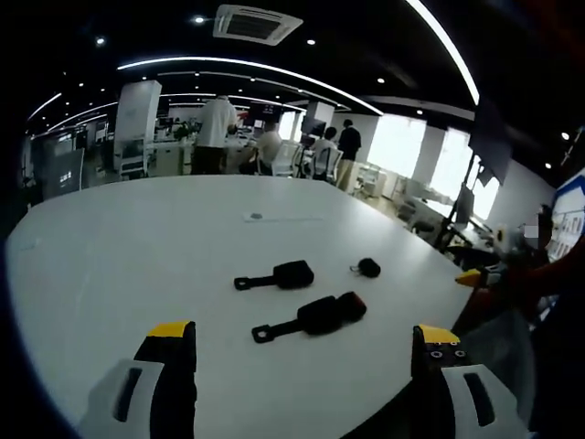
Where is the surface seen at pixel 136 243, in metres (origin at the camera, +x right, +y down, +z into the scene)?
(-0.408, 0.023, 0.348)

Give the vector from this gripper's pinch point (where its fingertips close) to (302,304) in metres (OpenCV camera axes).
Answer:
(-0.004, 0.070, 0.226)

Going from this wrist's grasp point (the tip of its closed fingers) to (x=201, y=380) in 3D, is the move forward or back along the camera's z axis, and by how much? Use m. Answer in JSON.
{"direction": "forward", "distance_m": 0.056}

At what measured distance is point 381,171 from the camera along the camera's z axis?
4.570 metres

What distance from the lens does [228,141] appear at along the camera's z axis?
9.319 ft

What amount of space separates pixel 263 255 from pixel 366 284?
0.820ft

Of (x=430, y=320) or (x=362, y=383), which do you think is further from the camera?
(x=430, y=320)

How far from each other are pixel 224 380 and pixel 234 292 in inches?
6.65

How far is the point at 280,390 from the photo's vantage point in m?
0.191

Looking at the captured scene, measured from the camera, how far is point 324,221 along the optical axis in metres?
0.696

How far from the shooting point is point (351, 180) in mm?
3832

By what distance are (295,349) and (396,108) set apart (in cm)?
614.0

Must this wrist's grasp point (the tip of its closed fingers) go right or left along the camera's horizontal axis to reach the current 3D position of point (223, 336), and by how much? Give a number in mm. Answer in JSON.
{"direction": "left", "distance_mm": 122}

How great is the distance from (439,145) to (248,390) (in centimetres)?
546.8

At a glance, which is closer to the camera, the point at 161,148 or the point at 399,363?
the point at 399,363

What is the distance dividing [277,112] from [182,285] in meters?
3.561

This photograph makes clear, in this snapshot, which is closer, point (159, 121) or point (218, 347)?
point (218, 347)

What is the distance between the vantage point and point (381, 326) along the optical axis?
0.324m

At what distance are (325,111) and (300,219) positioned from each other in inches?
243.08

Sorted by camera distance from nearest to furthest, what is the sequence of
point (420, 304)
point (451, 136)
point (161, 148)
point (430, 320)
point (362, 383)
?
1. point (362, 383)
2. point (430, 320)
3. point (420, 304)
4. point (161, 148)
5. point (451, 136)

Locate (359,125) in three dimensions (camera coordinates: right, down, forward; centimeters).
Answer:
(184.8, -349.3, 535.0)

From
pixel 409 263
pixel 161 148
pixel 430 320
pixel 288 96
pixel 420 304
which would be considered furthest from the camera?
pixel 288 96

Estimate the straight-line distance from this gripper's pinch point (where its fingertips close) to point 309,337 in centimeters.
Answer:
19.7

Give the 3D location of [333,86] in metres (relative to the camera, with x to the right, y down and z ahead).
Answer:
(0.865, -4.143, 4.228)

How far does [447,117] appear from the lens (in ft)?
10.565

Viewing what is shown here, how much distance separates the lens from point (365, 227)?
73.9cm

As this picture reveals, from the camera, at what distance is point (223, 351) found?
222 mm
